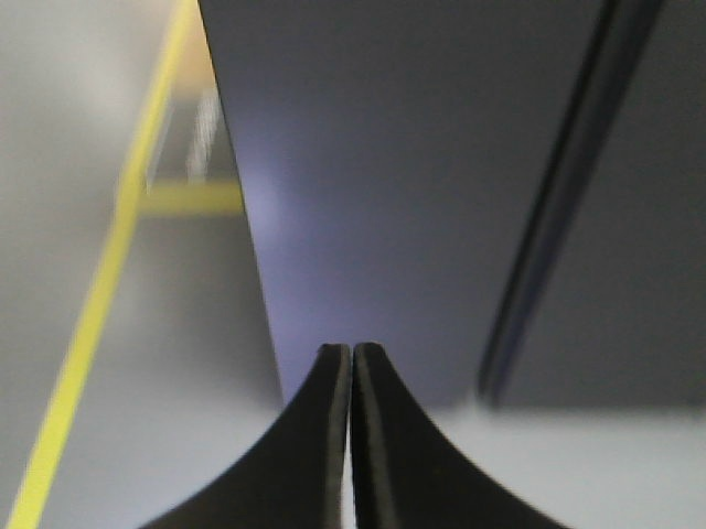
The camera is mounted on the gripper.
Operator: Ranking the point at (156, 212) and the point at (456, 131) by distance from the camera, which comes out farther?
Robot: the point at (156, 212)
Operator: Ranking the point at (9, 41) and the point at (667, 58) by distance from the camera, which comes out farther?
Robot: the point at (9, 41)
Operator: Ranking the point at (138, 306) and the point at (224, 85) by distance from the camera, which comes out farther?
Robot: the point at (138, 306)
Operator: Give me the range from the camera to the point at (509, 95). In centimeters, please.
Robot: 57.1 centimetres
